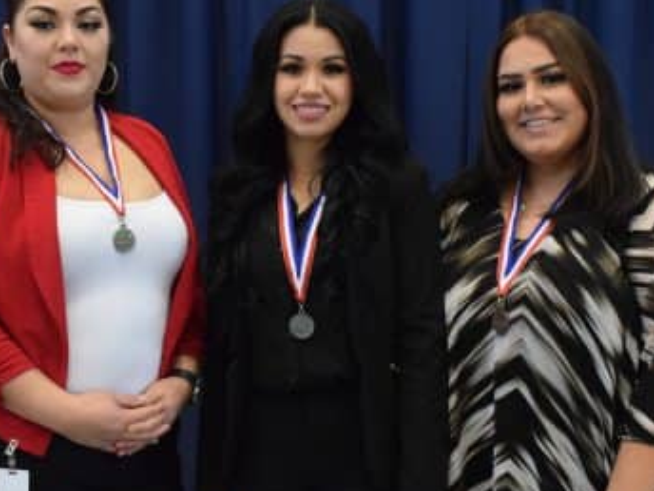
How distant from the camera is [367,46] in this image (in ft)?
5.29

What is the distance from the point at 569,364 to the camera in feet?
4.91

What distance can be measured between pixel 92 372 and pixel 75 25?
2.12 ft

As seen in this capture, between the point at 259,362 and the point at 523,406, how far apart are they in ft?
1.60

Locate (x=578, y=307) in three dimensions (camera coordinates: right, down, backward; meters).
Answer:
(0.45, 0.11, -1.49)

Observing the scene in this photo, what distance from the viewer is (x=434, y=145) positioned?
2327 millimetres

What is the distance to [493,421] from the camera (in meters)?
1.56

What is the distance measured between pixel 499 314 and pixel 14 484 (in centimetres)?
93

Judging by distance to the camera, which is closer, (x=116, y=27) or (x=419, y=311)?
(x=419, y=311)

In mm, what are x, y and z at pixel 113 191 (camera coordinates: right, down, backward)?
(-400, -101, -1591)

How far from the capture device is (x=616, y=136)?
1559mm

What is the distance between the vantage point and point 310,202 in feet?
5.28

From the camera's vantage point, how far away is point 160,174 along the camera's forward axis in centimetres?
169

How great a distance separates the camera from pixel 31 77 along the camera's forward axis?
5.24 ft

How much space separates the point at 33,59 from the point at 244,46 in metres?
0.86

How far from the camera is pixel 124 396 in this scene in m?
1.54

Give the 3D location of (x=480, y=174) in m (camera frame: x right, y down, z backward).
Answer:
(0.32, -0.15, -1.75)

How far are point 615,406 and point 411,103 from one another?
43.2 inches

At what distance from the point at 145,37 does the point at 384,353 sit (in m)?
1.29

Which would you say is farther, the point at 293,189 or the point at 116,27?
the point at 116,27
